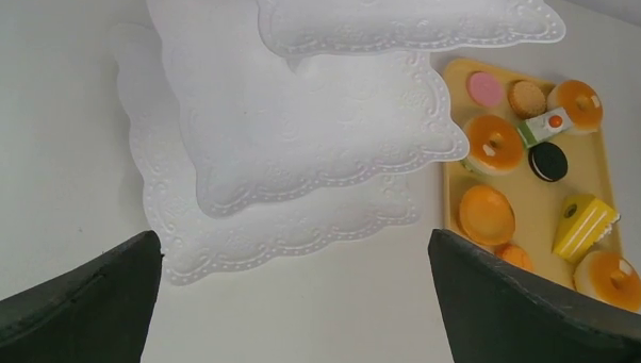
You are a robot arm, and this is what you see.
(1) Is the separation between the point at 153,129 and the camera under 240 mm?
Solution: no
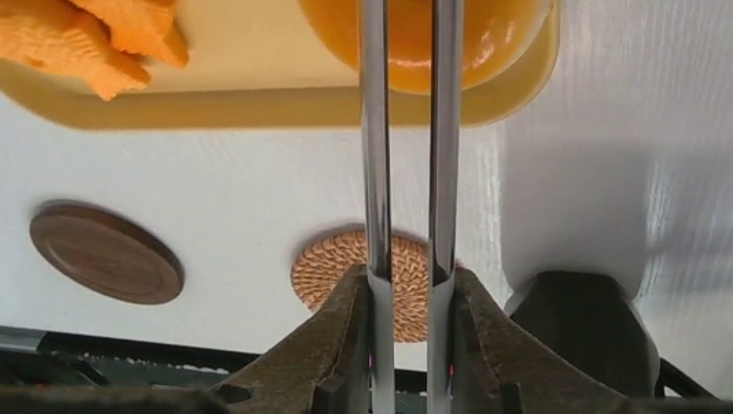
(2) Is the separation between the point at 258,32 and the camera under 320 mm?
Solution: yes
